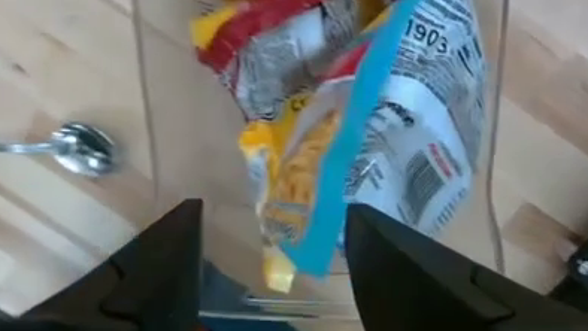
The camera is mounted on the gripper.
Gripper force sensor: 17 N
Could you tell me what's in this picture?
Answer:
Two dark gripper fingers are over a clear container holding colorful packets, with a shiny metal spoon on the wooden surface to the left.
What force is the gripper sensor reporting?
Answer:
The gripper force sensor reports 17 N.
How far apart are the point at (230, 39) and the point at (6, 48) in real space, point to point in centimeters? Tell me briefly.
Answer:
I get 20.4 cm.
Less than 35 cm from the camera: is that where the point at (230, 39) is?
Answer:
yes
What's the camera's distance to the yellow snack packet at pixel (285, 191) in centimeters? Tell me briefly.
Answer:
About 16.3 cm from the camera.
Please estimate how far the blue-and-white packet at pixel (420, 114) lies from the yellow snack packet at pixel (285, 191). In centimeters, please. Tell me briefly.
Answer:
About 5.0 cm, straight-line.
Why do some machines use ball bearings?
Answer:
Ball bearings reduce friction so that moving parts can turn smoothly.
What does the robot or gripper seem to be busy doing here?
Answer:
Handling packets in a bin
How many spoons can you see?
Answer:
One spoon
